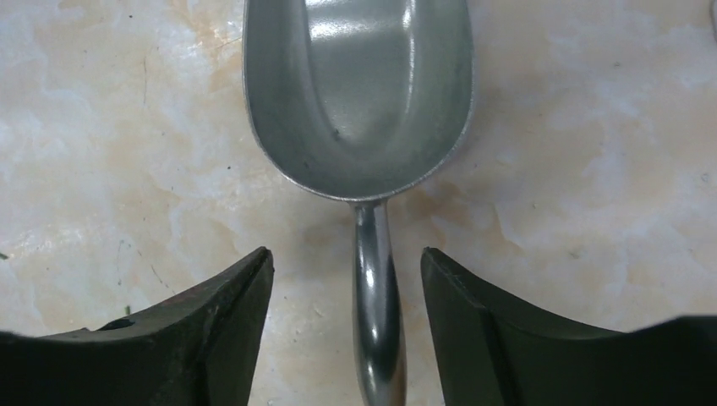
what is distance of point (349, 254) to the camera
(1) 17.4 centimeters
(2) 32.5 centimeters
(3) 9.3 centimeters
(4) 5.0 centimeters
1
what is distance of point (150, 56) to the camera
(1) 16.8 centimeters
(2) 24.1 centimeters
1
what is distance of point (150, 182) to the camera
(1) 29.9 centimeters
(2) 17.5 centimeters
2
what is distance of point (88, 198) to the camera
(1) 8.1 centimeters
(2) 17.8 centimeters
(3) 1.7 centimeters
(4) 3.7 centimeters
2
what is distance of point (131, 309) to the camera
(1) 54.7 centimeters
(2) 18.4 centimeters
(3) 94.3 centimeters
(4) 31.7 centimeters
2
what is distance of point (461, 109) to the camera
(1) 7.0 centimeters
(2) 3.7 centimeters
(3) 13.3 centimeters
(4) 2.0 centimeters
3
